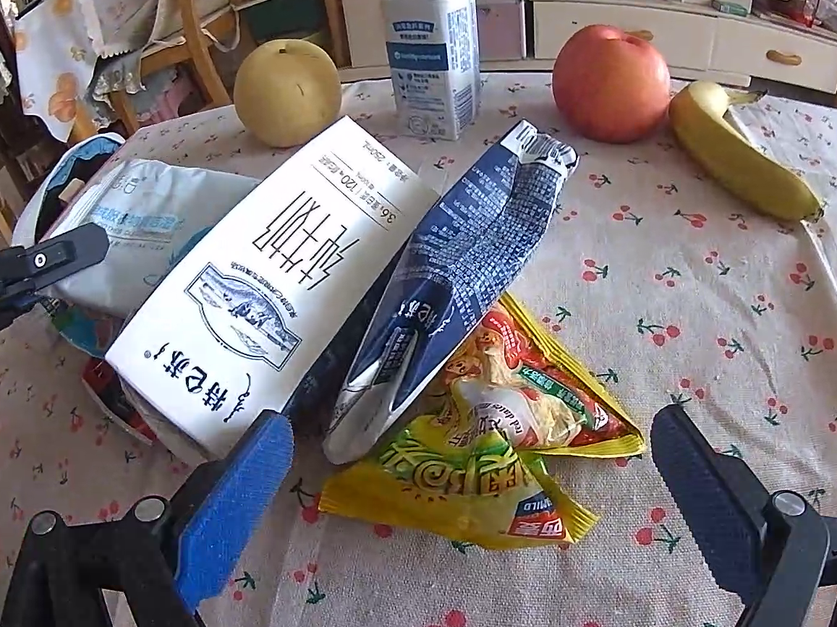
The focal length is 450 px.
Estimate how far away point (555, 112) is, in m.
0.293
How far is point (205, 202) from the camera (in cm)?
17.6
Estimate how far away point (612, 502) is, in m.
0.131
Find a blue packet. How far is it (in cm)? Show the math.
Position in the image: (478, 236)
Edge pixels: (396, 264), (477, 323)
Apparent span = √((477 − 396)² + (323 − 264)²) = 100 px
Real span ≈ 2.9 cm
Depth = focal length × real span ÷ apparent span = 450 × 2.9 ÷ 100 = 13.1 cm
